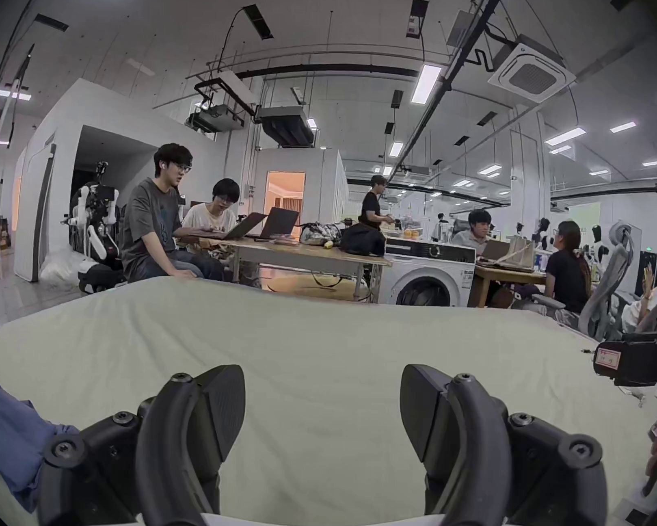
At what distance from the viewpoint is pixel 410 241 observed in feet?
4.161

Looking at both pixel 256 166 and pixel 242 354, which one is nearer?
pixel 242 354

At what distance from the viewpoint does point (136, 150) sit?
10.880 feet

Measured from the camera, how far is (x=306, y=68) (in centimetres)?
305.3

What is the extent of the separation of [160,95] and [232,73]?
11.390 feet

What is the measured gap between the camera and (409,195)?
7643 millimetres

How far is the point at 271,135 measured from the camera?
5.158 meters

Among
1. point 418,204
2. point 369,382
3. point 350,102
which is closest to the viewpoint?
point 369,382

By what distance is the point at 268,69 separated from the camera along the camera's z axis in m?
3.108

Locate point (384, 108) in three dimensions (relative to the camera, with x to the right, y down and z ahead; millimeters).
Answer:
(1853, -4995, 6310)

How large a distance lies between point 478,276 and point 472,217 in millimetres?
928

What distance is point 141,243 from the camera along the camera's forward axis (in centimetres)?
104.5

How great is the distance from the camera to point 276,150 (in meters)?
5.988

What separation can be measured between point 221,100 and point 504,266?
20.328ft

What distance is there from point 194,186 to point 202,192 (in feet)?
1.053

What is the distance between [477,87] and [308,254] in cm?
682.7

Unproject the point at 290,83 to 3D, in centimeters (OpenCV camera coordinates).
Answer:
(-101.8, -505.1, 519.5)

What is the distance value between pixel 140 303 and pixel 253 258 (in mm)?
802

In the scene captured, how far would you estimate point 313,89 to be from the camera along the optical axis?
550.8 cm

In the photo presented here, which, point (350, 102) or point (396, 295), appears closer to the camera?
point (396, 295)

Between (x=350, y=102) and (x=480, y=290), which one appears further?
(x=350, y=102)

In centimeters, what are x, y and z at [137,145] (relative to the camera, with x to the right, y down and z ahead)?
(-371.4, -233.2, 311.4)

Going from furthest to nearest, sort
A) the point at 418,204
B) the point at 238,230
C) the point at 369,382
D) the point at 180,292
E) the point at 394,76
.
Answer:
the point at 418,204 → the point at 394,76 → the point at 238,230 → the point at 180,292 → the point at 369,382
